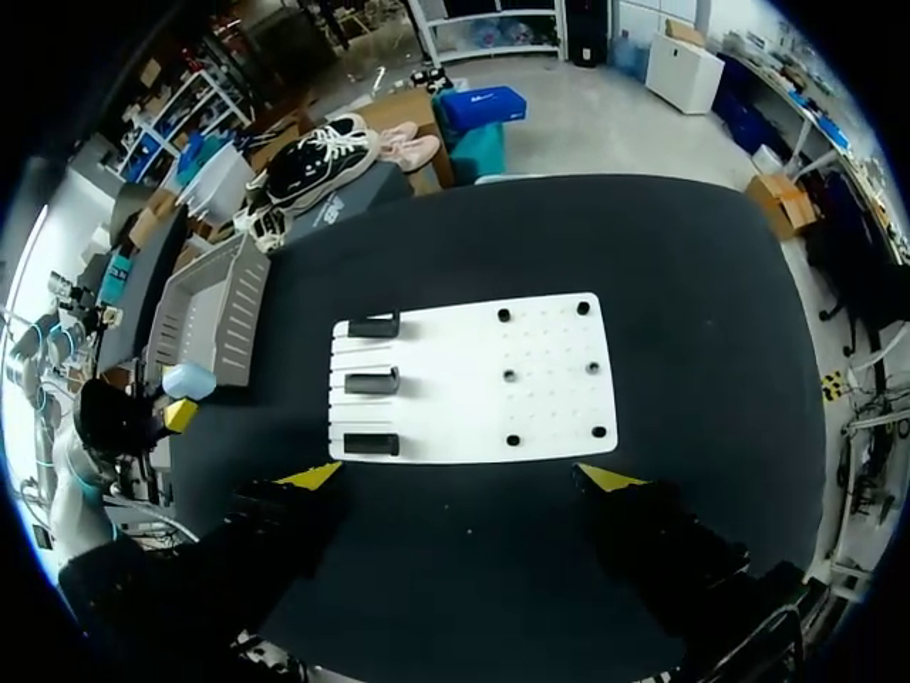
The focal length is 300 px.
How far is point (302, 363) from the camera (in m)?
0.347
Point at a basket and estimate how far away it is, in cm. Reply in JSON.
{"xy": [206, 306], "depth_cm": 44.4}
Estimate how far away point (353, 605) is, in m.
0.258
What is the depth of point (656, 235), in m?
0.291
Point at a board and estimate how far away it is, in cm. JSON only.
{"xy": [541, 413], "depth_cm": 26.8}
